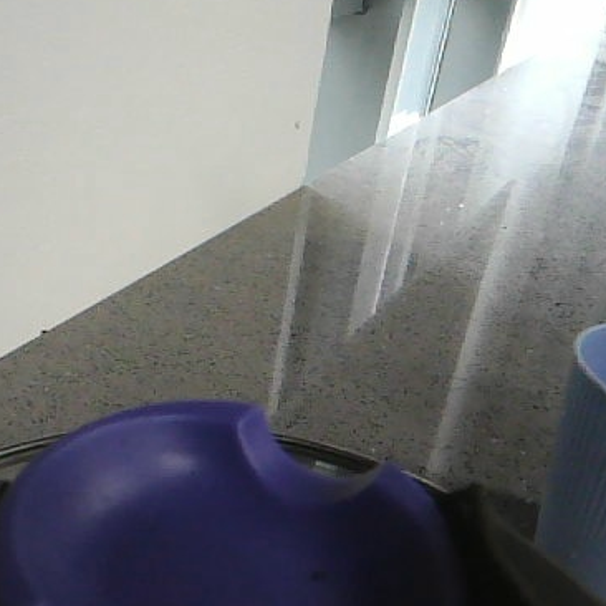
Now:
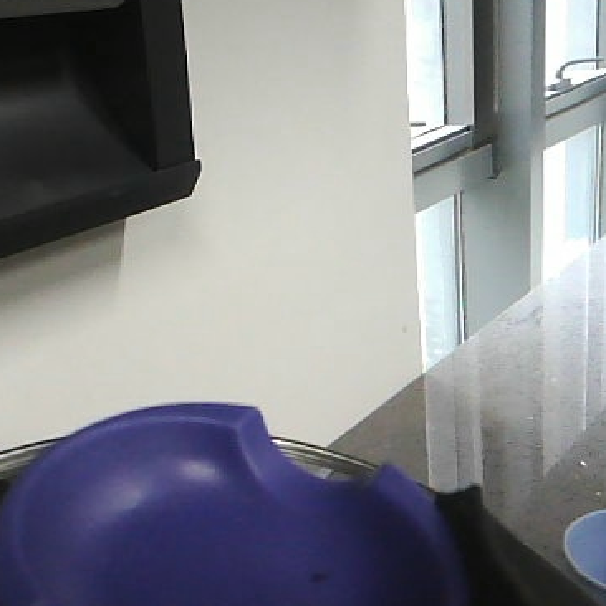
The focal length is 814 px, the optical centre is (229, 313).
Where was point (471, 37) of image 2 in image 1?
out of view
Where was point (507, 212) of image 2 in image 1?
[366, 57]
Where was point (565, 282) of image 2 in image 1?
[445, 121]
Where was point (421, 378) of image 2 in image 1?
[302, 189]
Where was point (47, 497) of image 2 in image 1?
on the gripper
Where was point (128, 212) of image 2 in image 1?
out of view
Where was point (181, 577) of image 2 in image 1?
moved
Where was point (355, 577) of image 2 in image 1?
on the gripper
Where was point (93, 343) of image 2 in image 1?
out of view
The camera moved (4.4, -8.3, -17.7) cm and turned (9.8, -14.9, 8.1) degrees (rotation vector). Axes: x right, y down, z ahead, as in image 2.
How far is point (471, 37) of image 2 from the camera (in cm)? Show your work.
Same point in image 1: out of view, so can't triangulate
Depth ≈ 162.8 cm
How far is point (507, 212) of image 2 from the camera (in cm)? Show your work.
Same point in image 1: (366, 57)
Lens distortion: small
Corrected for the turn = (366, 57) rotated by (-9.8, 14.9, -8.1) degrees = (558, 158)
Disparity in y = 158 - 212 = -54 px
Pixels from centre = 158 - 313 = -155 px
Depth = (focal length · move down - pixels from centre · move ahead) / disparity = (814 · (-8.3) - (-155) · (-17.7)) / (-54) = (-6756.2 - 2743.5) / (-54) = -9499.7 / (-54) = 175.9 cm
